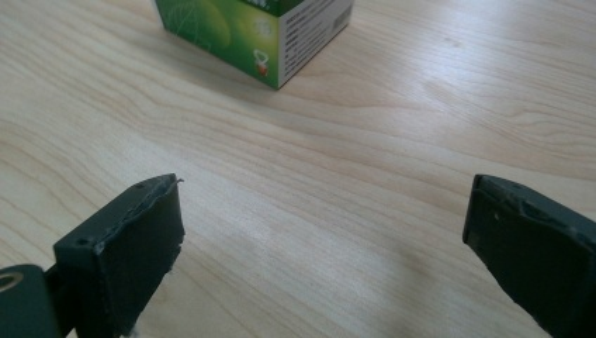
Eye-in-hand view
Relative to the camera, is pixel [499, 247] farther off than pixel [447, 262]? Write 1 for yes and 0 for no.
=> 0
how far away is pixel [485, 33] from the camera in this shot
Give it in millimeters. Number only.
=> 191
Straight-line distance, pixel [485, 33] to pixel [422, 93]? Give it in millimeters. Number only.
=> 78
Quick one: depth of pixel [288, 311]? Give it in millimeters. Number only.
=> 100
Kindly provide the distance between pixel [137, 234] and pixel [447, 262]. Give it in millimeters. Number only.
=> 103
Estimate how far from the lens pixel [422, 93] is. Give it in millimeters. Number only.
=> 158
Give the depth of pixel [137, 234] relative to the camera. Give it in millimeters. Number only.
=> 65
